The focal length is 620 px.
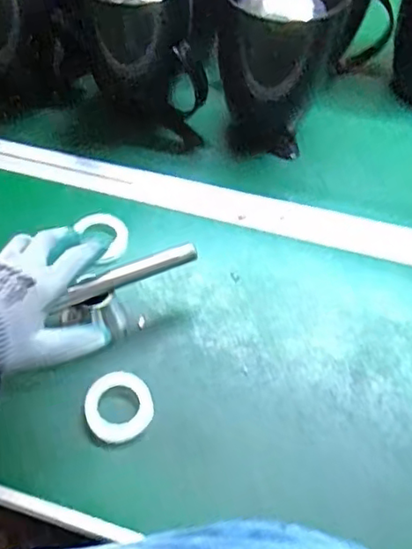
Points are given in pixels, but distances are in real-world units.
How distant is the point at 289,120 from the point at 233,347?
11.47 inches

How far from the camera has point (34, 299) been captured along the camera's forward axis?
1.489 ft

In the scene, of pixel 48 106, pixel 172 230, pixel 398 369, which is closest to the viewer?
pixel 398 369

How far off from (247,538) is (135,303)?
26.6 centimetres

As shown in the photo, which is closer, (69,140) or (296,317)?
(296,317)

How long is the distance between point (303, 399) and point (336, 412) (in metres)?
0.030

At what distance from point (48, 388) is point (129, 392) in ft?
0.234

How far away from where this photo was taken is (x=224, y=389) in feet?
1.859

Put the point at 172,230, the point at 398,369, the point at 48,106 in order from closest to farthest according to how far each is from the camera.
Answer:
1. the point at 398,369
2. the point at 172,230
3. the point at 48,106

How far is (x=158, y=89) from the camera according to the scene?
753 millimetres

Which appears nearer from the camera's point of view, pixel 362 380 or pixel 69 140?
pixel 362 380

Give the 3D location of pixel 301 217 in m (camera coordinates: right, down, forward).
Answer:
(0.103, -0.063, 0.687)

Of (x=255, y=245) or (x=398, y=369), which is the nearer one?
(x=398, y=369)

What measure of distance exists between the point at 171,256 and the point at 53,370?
14.8 centimetres

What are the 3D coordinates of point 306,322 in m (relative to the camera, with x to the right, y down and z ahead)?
(0.095, 0.045, 0.610)

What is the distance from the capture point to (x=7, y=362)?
16.90 inches

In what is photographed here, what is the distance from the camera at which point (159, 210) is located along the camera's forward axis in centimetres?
68.3

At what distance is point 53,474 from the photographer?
522mm

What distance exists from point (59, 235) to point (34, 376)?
129 mm

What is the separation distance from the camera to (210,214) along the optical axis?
0.683m

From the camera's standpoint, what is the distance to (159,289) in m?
0.618

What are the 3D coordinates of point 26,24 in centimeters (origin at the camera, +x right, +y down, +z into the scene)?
(-21.1, -29.6, 69.6)

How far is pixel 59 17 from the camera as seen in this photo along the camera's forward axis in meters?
0.685
